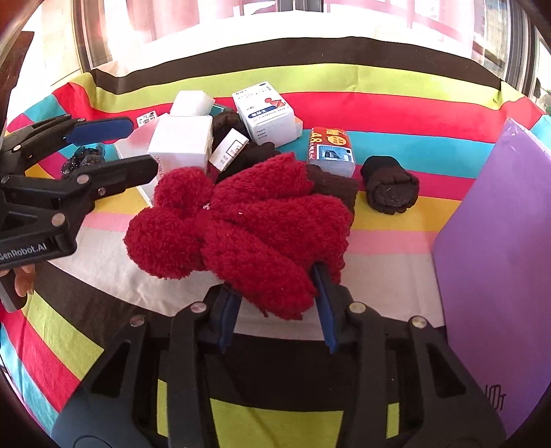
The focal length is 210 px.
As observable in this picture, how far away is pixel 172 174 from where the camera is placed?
0.112 m

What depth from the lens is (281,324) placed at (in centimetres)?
11.2

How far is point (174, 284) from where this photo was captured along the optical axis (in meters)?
0.130

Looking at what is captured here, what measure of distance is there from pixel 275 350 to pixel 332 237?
0.072 m

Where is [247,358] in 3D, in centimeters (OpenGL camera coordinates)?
(-1.7, -8.1, -9.8)

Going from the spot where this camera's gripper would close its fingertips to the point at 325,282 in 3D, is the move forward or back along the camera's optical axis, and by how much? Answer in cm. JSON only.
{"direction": "back", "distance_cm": 3.3}

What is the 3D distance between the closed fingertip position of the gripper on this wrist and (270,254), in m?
0.035

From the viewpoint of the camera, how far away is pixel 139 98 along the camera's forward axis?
0.282m

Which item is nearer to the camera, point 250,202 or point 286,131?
point 250,202

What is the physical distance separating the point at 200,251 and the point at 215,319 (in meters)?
0.038

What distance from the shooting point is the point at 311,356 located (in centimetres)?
9.8

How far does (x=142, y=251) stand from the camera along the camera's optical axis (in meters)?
0.089

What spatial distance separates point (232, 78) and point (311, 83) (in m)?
0.117

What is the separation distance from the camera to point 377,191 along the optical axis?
0.503 feet

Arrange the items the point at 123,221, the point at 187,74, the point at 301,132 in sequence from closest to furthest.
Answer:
the point at 123,221, the point at 301,132, the point at 187,74

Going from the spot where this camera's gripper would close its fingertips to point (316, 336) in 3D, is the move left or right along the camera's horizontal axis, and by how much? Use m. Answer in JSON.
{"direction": "right", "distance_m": 0.021}

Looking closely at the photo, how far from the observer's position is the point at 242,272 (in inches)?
3.62

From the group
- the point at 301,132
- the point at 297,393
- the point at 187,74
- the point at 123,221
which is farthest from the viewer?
the point at 187,74

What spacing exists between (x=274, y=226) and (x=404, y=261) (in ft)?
0.334

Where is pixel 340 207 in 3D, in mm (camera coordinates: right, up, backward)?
(36, 4, -120)

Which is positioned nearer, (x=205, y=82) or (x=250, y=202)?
(x=250, y=202)

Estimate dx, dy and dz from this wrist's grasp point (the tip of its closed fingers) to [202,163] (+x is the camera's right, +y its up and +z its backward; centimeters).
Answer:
(-5.1, 7.0, -0.2)

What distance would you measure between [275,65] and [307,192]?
0.227 metres

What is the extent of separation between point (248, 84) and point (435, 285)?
1.063 feet

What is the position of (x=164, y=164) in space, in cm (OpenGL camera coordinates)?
(-7.8, 3.4, -12.7)

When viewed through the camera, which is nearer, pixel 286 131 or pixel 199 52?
pixel 286 131

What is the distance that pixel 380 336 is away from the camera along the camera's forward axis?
2.37 inches
